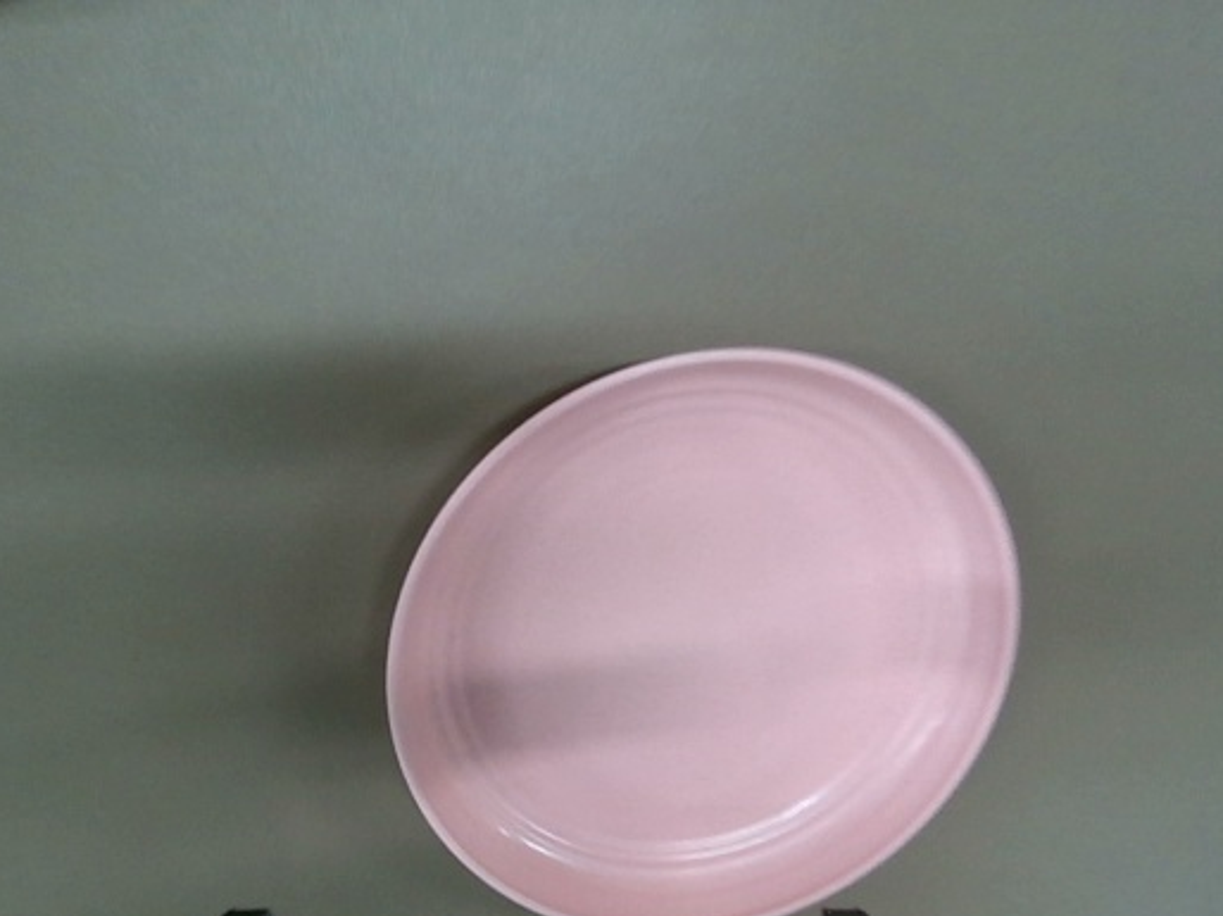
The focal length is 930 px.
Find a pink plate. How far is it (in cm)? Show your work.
Location: (703, 643)
Endpoints: (475, 869), (931, 413)
Apparent span = √((931 − 475)² + (869 − 413)²) = 645 px
Actual span ≈ 19.3 cm
Distance = focal length × actual span / apparent span = 930 × 19.3 / 645 = 27.8 cm
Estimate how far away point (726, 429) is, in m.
0.273
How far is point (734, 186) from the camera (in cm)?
25.3
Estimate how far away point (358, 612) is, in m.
0.275
